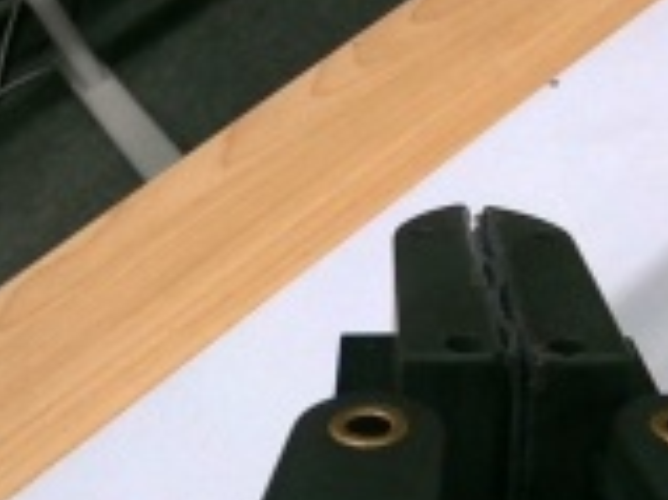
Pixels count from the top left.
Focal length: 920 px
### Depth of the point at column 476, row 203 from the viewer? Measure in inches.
9.6 in

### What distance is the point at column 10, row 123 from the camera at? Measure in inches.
66.3 in

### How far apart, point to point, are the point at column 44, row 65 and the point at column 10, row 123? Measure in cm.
13.0 cm

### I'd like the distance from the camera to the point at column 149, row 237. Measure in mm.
311 mm

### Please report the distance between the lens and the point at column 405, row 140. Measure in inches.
11.9 in

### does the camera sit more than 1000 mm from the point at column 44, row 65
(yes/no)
Yes

